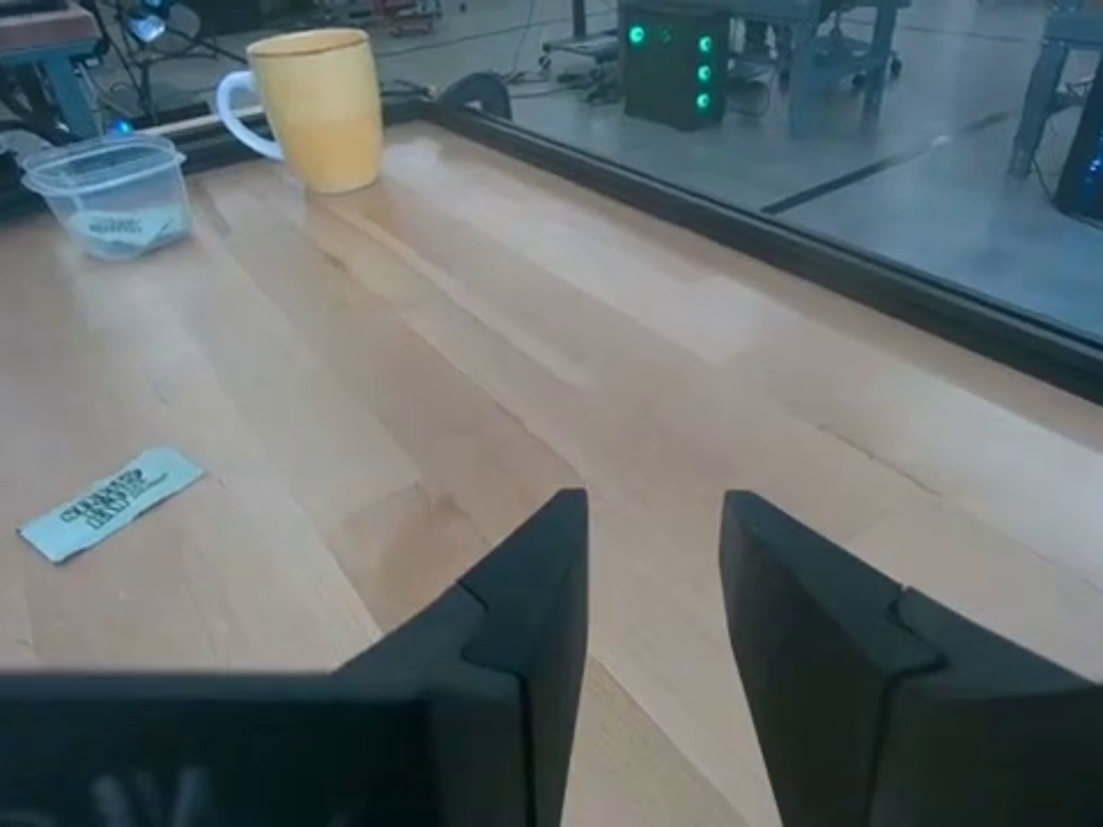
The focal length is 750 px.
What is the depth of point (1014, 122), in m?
3.15
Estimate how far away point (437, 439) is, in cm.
32.5
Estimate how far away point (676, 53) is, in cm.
328.6
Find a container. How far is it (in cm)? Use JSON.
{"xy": [106, 180], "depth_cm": 46.8}
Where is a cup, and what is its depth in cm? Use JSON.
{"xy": [311, 79], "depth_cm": 51.4}
